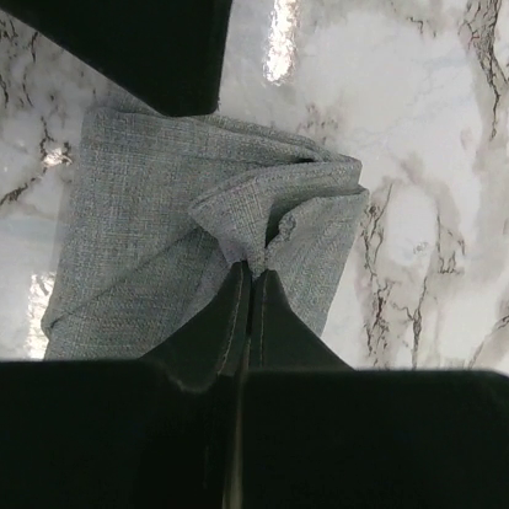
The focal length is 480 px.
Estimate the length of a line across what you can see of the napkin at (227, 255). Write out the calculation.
Physical size ≈ 9.9 cm
Edges: (61, 223), (340, 278)
Apparent size = √((340 - 61)² + (278 - 223)²) = 284 px
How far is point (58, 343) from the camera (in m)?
0.158
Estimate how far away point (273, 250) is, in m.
0.147
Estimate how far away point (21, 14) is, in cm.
7.7
